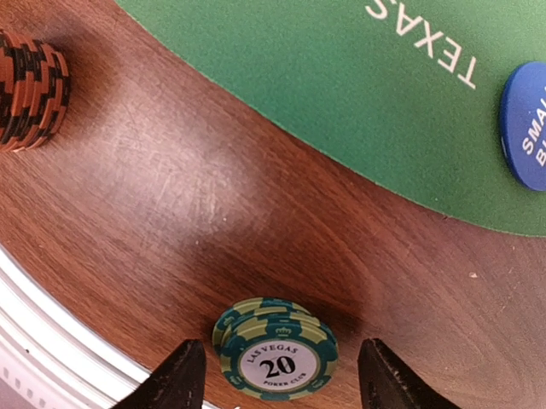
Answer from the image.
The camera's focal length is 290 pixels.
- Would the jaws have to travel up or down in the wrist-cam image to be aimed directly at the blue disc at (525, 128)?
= up
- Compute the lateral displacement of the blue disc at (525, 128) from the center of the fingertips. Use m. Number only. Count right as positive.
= 0.083
